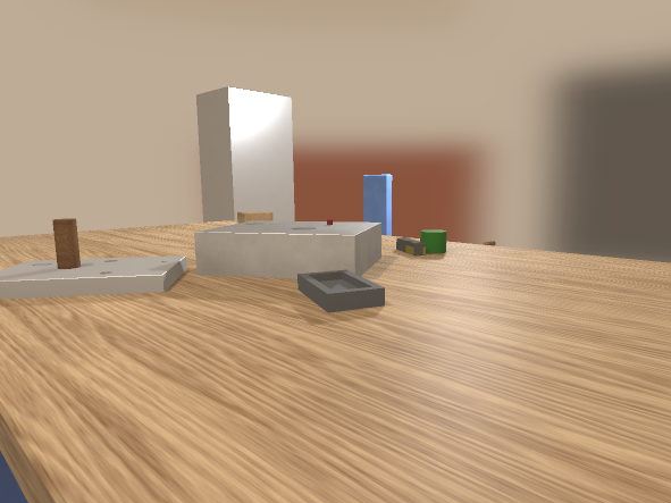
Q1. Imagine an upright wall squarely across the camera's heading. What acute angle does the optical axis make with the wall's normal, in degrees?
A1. 9 deg

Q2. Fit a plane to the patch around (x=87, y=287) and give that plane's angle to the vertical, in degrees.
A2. 0 deg

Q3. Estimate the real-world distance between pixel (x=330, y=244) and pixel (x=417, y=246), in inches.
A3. 8.0 inches

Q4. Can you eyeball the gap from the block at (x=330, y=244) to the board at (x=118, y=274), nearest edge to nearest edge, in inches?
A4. 0.7 inches

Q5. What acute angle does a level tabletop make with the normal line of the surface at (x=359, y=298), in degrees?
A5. 0 deg

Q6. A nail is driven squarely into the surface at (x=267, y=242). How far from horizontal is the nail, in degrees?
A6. 0 deg

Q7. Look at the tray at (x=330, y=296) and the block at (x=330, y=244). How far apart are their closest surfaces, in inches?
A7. 0.7 inches

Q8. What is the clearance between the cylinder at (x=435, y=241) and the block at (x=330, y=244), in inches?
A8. 3.0 inches

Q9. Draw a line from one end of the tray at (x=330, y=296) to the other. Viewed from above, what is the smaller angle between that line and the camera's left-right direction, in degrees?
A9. 70 deg

